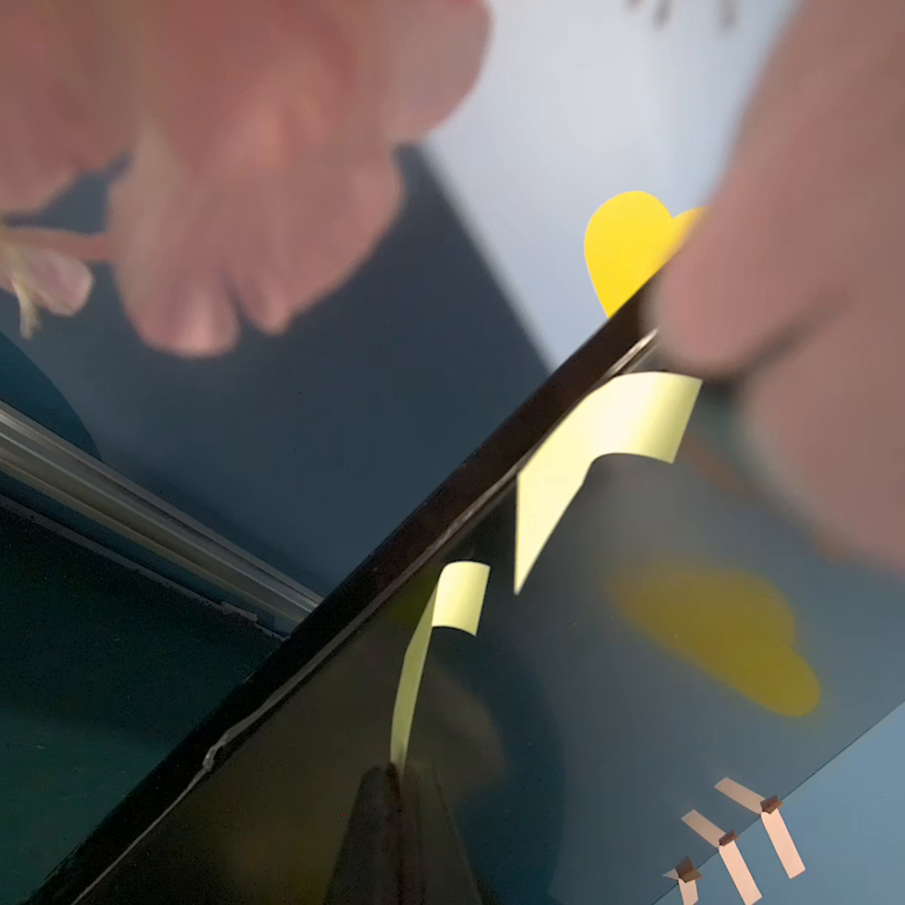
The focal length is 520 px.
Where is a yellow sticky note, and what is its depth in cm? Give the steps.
Location: (629, 415)
Edge pixels: (517, 524), (690, 377)
Span in the image = √((690 - 517)² + (524 - 377)²) = 227 px
Actual span ≈ 5.2 cm
Distance from the camera = focal length × actual span / span in the image = 520 × 5.2 / 227 = 11.9 cm
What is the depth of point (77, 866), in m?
0.14
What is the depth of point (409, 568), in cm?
12.1
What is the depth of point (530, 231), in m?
0.40
